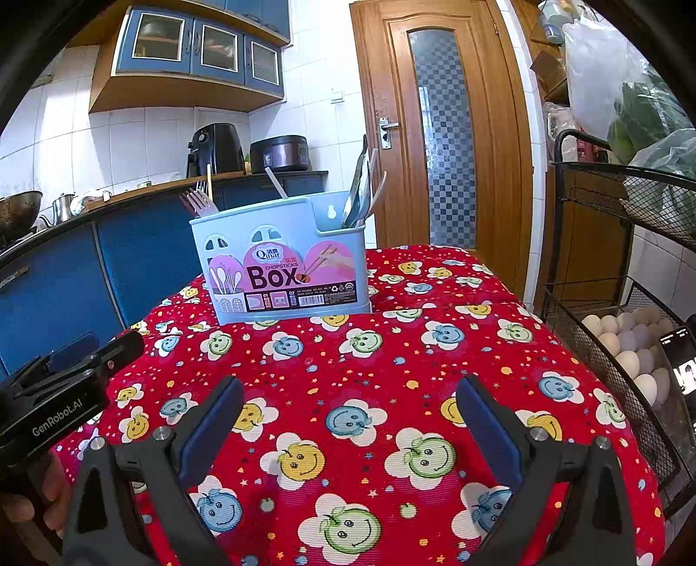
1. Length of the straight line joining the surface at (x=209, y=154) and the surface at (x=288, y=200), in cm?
Around 98.4 cm.
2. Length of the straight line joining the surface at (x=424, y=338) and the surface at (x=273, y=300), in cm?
Around 16.0 cm.
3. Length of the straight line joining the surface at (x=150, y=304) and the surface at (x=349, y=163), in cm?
Around 122.1 cm.
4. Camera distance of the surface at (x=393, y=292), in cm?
Estimated at 35.4 cm.
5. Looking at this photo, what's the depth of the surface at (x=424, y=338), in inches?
It's roughly 9.0 in from the lens.
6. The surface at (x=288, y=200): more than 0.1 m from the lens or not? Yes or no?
Yes
